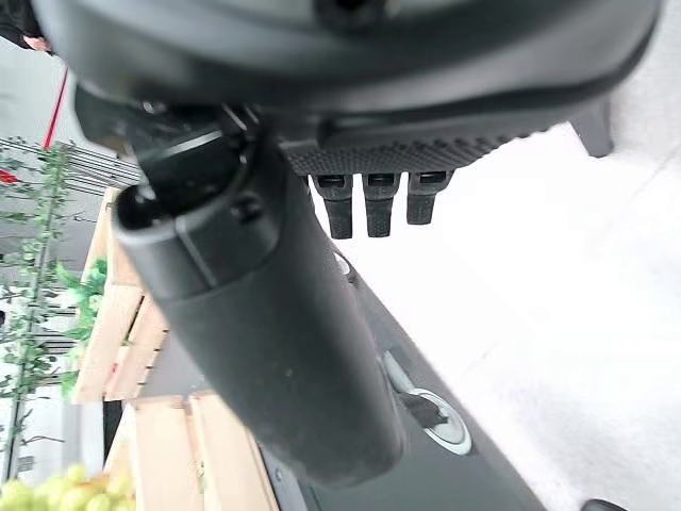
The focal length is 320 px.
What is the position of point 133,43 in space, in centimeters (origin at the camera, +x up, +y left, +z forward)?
(3.1, 2.9, 4.4)

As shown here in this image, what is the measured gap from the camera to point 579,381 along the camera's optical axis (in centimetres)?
51.2

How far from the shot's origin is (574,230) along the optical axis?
1.777 ft

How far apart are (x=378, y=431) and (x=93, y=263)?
1063 mm

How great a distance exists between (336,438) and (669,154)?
2.133 ft

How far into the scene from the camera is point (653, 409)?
1.464 feet

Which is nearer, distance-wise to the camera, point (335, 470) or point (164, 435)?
point (335, 470)

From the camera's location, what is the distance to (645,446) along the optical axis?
44.6 centimetres

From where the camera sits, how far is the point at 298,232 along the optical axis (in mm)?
65

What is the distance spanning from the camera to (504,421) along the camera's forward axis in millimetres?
581

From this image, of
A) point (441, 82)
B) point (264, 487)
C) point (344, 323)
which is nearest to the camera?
point (441, 82)

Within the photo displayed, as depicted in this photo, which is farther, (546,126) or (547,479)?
(547,479)

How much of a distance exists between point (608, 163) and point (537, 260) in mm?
184

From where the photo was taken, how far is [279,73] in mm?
49

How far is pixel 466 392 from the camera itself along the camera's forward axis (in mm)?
638

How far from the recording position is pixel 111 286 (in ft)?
2.195

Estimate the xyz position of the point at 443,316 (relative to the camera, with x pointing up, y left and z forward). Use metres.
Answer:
(-0.112, -0.226, 0.694)

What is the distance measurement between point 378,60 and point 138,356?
34.90 inches

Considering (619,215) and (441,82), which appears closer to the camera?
(441,82)

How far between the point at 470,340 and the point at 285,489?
0.433 meters

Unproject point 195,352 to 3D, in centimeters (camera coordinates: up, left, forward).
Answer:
(-1.8, 3.0, 6.7)

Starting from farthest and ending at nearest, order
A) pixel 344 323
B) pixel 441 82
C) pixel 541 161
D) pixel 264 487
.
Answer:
pixel 541 161 → pixel 264 487 → pixel 344 323 → pixel 441 82

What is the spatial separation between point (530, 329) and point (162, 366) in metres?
0.815
